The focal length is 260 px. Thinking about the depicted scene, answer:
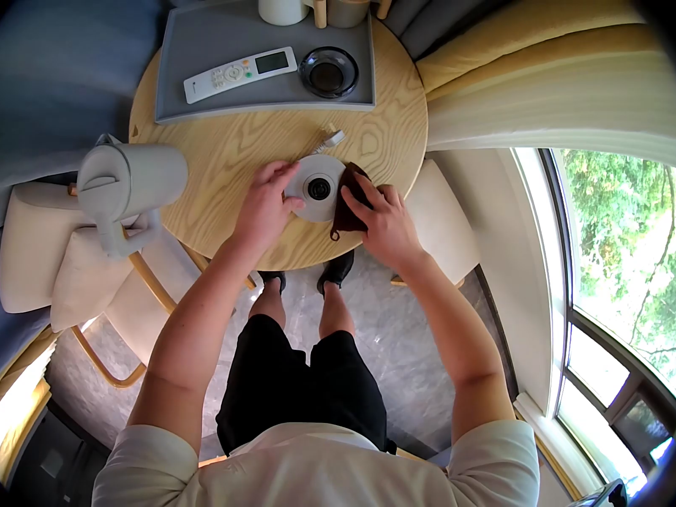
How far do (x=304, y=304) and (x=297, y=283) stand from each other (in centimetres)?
12.6

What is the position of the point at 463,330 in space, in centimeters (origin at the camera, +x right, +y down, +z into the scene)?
(19.3, 11.7, 35.1)

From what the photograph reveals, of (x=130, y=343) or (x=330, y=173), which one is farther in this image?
(x=130, y=343)

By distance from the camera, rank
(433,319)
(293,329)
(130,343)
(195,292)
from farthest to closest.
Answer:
(293,329)
(130,343)
(433,319)
(195,292)

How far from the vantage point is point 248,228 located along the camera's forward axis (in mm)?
344

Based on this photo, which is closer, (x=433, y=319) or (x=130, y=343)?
(x=433, y=319)

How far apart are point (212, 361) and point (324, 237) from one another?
0.292m

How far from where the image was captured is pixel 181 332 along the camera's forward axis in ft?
0.951

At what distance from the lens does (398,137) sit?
44.3 cm

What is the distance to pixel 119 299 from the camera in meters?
0.741

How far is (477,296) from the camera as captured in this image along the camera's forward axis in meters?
1.589

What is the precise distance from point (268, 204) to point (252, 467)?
1.128 ft

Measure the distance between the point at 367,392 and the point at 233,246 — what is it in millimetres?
519

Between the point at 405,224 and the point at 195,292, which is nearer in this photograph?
the point at 195,292

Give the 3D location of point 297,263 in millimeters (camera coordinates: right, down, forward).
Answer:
(-77, 19, 492)

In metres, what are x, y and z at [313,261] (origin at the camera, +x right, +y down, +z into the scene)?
(-0.048, 0.016, 0.496)

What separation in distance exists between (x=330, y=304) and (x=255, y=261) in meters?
0.763

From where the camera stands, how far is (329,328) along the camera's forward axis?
3.066 ft

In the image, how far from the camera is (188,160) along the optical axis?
38.7 cm

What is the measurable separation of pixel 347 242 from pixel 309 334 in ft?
3.328

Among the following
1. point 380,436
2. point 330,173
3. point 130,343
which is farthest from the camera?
point 130,343

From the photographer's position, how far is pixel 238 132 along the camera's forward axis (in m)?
0.389

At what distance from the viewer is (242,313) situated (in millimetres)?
1330
